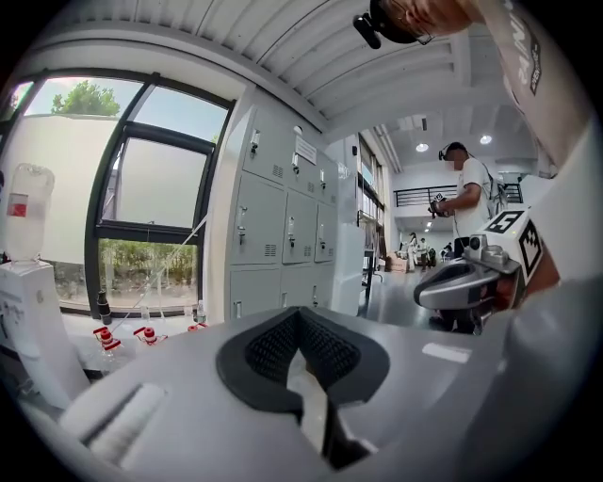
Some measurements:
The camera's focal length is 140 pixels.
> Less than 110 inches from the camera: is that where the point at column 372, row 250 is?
Yep.
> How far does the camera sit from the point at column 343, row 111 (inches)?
Roughly 62.3 inches.
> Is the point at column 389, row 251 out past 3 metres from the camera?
Yep.
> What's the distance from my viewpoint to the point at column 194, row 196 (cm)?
Roughly 104.9 centimetres.
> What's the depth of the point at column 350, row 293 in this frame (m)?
Roughly 1.320 metres.
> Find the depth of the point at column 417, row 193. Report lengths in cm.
Roughly 528.1 centimetres.
